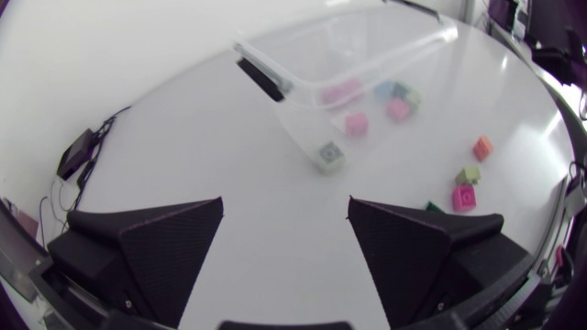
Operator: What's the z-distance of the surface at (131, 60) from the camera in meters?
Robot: 0.485
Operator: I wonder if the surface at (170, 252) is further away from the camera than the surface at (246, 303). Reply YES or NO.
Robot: NO.
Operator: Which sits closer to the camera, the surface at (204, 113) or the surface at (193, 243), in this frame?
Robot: surface at (193, 243)
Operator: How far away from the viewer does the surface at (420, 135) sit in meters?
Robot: 0.297
